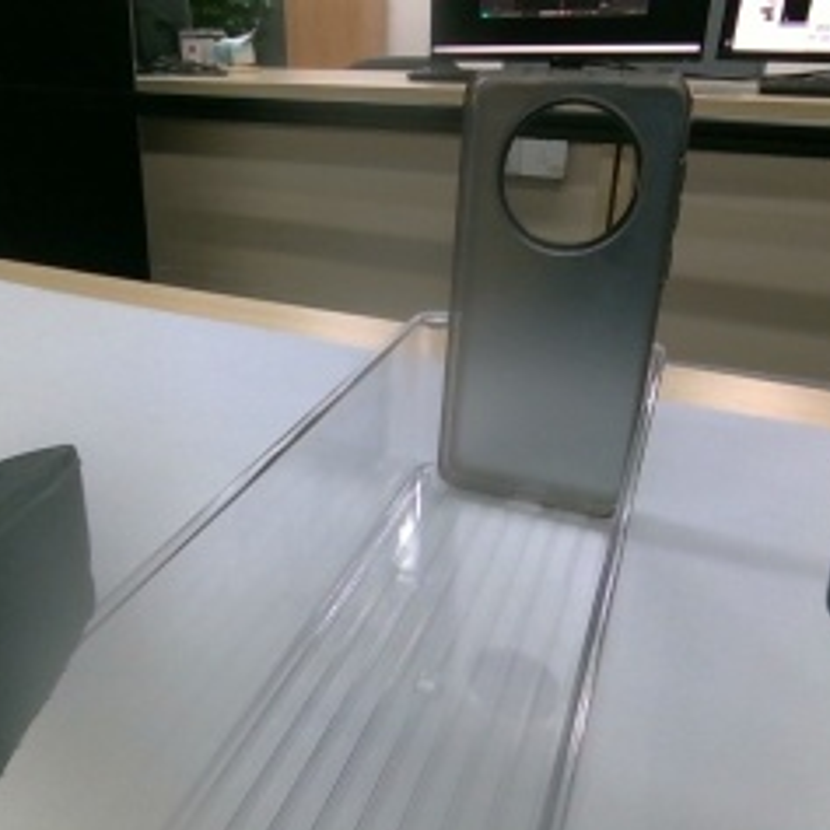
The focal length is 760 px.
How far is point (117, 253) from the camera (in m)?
1.462
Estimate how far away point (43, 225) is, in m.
1.494
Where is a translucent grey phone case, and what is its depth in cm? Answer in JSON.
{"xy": [555, 306], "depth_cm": 29.1}
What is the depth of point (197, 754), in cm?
20.1
